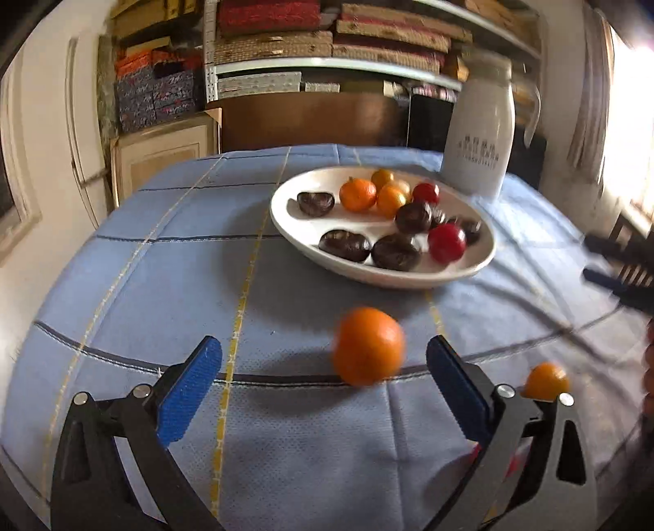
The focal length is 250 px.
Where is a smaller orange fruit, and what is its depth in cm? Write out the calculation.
Location: (357, 194)
Edges: (339, 193), (375, 197)
Apparent size = sqrt((375 - 339)^2 + (197 - 193)^2) = 36 px
True size: about 4.3 cm
Distance = focal length * true size / apparent size = 250 * 4.3 / 36 = 29.9 cm
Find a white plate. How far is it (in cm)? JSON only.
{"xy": [301, 224], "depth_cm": 27.0}
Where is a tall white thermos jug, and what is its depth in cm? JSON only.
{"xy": [480, 135], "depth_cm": 33.6}
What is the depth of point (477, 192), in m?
0.397
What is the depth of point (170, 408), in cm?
6.1
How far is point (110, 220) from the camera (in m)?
0.295
